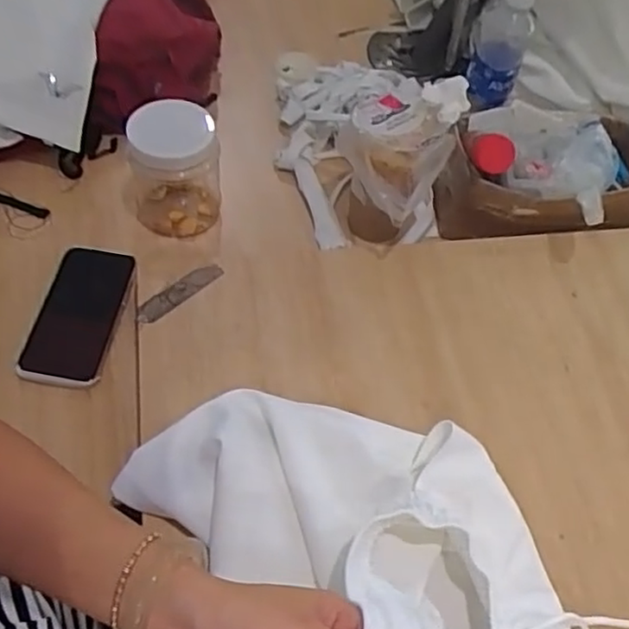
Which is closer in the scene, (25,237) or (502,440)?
(502,440)

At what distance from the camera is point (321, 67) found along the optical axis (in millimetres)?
912

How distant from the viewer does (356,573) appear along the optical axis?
1.458 ft

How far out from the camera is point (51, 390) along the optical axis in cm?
62.0

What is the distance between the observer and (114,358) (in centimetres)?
63.8

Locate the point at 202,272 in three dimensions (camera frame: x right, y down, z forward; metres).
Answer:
(-0.114, -0.043, 0.664)

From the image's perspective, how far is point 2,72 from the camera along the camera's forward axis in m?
0.711

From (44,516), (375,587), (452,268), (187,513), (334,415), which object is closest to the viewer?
(44,516)

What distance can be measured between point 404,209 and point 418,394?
0.581 feet

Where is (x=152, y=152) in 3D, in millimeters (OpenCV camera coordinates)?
(-161, -161, 648)

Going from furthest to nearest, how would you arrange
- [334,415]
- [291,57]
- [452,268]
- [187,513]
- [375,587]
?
1. [291,57]
2. [452,268]
3. [334,415]
4. [187,513]
5. [375,587]

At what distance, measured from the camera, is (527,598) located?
504mm

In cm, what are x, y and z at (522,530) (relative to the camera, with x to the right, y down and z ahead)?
(16.6, 17.2, 52.2)

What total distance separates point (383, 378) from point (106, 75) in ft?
1.623

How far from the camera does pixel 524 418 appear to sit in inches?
23.64

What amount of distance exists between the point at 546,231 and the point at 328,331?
0.975 ft

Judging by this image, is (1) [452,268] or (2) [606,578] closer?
(2) [606,578]

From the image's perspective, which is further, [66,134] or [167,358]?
[66,134]

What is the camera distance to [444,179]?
77.9 cm

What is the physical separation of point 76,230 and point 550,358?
522 mm

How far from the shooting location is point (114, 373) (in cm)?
63.0

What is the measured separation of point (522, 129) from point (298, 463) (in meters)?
0.474

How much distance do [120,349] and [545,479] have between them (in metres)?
0.416
